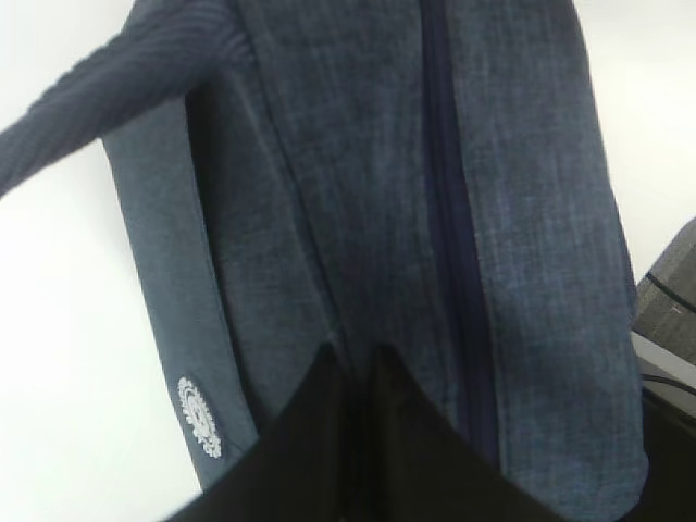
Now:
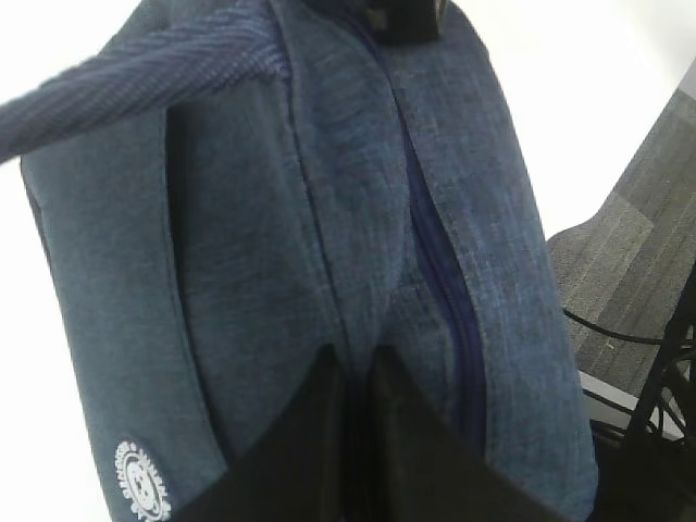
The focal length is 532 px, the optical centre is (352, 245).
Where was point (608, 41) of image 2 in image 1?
out of view
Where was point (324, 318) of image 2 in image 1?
moved
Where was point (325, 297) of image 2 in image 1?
moved
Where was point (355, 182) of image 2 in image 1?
moved
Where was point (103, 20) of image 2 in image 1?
out of view
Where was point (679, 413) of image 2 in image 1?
out of view
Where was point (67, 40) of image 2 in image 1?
out of view
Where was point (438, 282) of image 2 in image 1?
moved
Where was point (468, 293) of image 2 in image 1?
moved
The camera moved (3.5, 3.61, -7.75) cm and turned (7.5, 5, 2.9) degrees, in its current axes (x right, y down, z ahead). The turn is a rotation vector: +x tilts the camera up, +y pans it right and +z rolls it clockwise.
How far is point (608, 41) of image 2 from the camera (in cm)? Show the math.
Match in image 1: out of view, so can't triangulate
Depth ≈ 47.5 cm
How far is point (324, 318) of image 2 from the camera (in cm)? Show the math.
Match in image 1: it moved, so can't triangulate
Depth ≈ 11.1 cm
